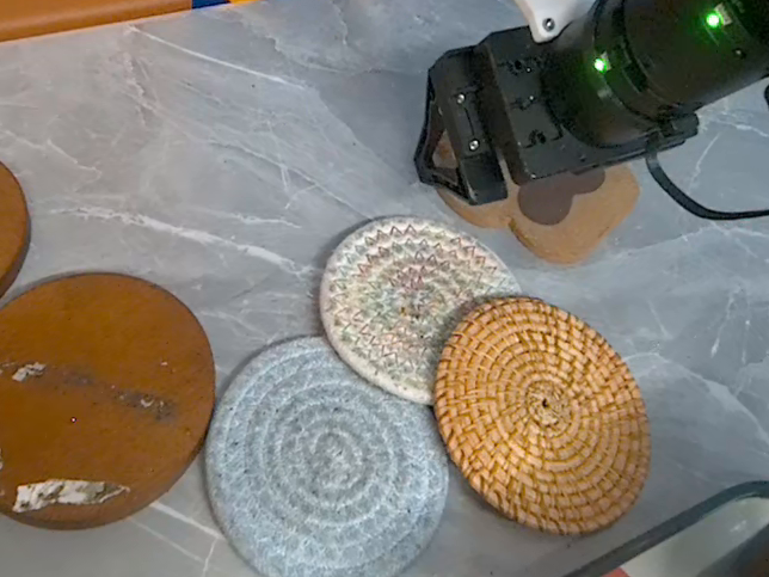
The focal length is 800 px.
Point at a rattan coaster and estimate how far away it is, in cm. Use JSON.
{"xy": [545, 427], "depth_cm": 37.1}
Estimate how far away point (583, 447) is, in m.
0.371
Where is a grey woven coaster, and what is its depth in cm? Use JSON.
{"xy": [330, 466], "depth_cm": 35.0}
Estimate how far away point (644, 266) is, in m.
0.447
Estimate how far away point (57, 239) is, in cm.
40.2
